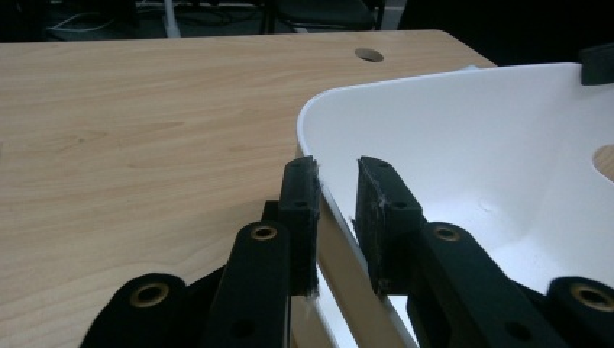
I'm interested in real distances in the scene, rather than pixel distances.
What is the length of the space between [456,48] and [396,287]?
65.2 centimetres

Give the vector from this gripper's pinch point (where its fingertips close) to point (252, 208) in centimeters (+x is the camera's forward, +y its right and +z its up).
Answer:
(15.9, -5.7, -2.1)

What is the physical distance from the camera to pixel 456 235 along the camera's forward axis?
0.230 feet

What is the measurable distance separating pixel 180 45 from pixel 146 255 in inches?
13.04

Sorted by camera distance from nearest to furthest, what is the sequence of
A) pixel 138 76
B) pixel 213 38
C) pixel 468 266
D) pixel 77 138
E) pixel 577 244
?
pixel 468 266 → pixel 577 244 → pixel 77 138 → pixel 138 76 → pixel 213 38

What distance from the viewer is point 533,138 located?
249 millimetres

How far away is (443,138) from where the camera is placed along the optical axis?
9.12 inches

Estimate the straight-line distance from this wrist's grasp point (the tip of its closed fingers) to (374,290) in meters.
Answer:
0.04

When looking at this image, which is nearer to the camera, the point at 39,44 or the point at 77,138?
the point at 77,138

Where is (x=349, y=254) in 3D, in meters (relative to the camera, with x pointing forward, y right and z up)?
(0.090, 0.012, -0.023)

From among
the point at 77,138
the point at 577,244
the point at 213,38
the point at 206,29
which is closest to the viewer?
the point at 577,244

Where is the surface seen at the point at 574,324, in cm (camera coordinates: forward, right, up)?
(5.5, 4.7, -2.6)

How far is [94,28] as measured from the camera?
5.226ft

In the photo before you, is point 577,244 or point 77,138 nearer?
point 577,244

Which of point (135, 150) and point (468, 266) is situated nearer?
point (468, 266)

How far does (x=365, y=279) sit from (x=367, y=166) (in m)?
0.03

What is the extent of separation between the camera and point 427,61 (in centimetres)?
54.3

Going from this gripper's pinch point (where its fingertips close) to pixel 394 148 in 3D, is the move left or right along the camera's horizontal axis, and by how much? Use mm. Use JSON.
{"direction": "right", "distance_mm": 50}

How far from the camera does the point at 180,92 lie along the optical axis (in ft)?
1.22

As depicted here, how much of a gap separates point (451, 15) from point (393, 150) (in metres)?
1.21

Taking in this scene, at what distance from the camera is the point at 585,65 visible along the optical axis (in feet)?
0.72

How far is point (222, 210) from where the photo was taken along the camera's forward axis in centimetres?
26.6

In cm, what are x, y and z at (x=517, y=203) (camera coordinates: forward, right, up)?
(28.2, 19.0, -2.6)

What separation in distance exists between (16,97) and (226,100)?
20.9 centimetres

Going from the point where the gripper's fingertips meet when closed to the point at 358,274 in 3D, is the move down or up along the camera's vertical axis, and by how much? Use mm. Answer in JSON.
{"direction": "down", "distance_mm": 20}

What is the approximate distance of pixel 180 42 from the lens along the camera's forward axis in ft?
1.48

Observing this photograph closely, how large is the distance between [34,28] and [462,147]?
195.6 centimetres
